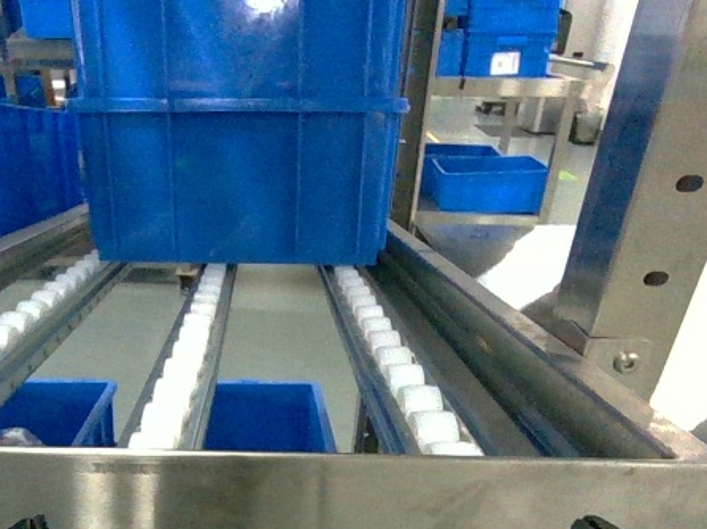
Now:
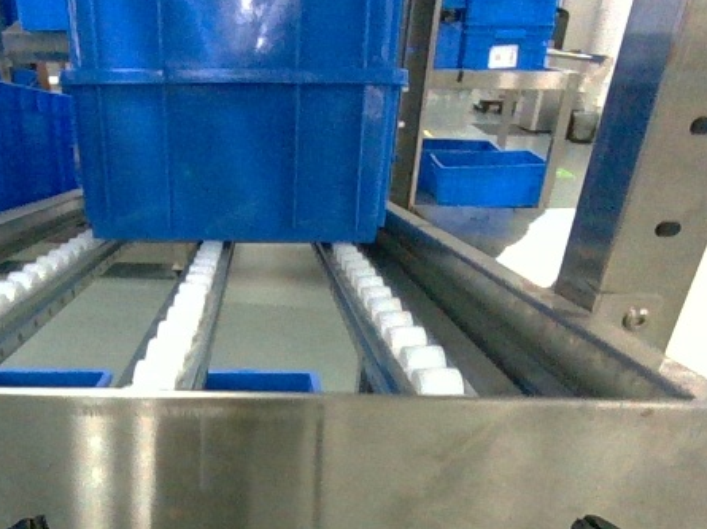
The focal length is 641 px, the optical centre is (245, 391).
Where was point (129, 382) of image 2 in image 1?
[138, 424]
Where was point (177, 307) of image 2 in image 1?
[182, 342]
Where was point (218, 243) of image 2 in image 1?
[221, 266]
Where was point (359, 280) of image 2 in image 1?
[360, 309]
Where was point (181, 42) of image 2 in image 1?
[186, 70]
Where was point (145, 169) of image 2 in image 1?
[150, 194]
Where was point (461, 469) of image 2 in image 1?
[453, 522]
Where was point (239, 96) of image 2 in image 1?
[242, 123]
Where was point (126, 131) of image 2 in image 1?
[131, 157]
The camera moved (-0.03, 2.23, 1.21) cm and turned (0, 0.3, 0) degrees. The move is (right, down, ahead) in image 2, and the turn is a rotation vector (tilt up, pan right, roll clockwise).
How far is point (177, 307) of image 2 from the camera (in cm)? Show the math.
Same point in image 1: (182, 342)
Lens distortion: small
Without the rotation = (182, 342) rotated by (0, -0.3, 0) degrees = (179, 342)
Shift in y = 342 - 307 = 35 px
Pixels from centre = 342 - 391 = -49 px
Depth = (focal length * move down - pixels from centre * move ahead) / shift = (641 * 2.23 - (-49) * 1.21) / 35 = (1429.43 - (-59.29)) / 35 = 1488.72 / 35 = 42.5 cm
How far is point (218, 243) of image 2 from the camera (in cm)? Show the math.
Same point in image 1: (221, 266)
Lens distortion: small
Without the rotation = (221, 266) rotated by (0, -0.3, 0) degrees = (218, 266)
Shift in y = 266 - 243 = 23 px
Pixels from centre = 266 - 391 = -125 px
Depth = (focal length * move down - pixels from centre * move ahead) / shift = (641 * 2.23 - (-125) * 1.21) / 23 = (1429.43 - (-151.25)) / 23 = 1580.68 / 23 = 68.7 cm
